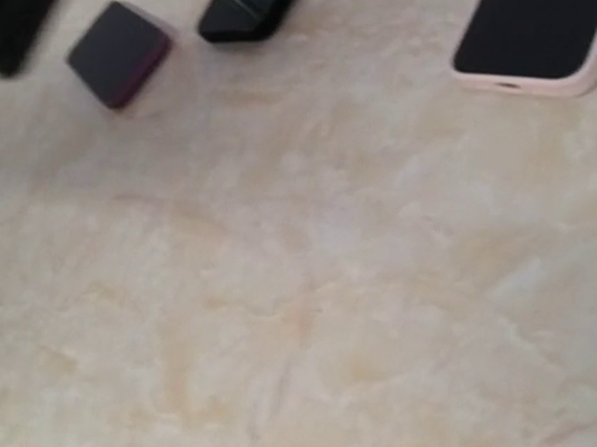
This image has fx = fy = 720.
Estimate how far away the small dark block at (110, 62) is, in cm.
57.6
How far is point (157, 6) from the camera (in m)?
0.57
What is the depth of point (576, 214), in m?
0.27
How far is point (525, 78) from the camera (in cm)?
29.9
